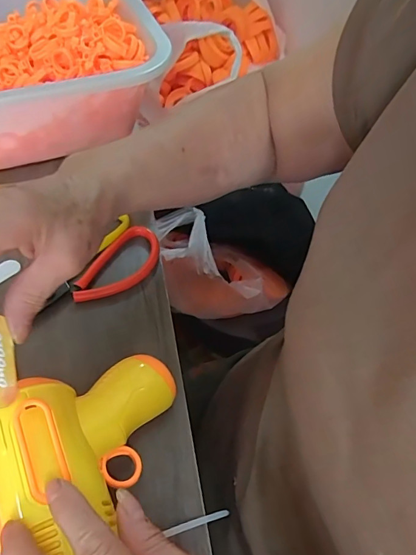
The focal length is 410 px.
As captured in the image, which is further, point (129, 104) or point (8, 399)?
point (129, 104)

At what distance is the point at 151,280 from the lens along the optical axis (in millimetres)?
346

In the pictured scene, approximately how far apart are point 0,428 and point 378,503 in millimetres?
182

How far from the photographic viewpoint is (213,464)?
29.9 cm

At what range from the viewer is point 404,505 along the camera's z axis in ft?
0.522

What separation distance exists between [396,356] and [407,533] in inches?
2.63

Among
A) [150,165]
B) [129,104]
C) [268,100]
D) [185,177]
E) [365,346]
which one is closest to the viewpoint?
[365,346]

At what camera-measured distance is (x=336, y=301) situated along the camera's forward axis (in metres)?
0.212

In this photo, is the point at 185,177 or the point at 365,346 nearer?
the point at 365,346

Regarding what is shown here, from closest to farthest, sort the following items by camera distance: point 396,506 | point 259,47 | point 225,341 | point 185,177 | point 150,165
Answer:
point 396,506 < point 150,165 < point 185,177 < point 225,341 < point 259,47

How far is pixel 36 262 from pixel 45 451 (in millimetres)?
99

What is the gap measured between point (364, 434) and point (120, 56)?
38.5cm

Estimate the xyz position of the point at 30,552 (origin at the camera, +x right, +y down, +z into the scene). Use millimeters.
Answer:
(-76, 119, 151)

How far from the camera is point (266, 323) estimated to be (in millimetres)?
659

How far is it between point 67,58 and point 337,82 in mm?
285

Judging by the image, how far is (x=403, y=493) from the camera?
0.161 m

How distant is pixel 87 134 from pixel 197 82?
0.424 metres

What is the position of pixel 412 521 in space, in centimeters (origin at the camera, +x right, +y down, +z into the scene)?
(7.5, 9.3, 15.6)

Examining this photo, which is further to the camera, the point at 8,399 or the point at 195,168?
the point at 195,168

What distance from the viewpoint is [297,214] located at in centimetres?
63.0

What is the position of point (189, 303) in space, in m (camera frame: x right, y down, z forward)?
(-0.034, 0.044, 0.613)

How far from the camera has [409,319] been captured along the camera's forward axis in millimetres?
179

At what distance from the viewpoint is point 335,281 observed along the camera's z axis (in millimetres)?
216
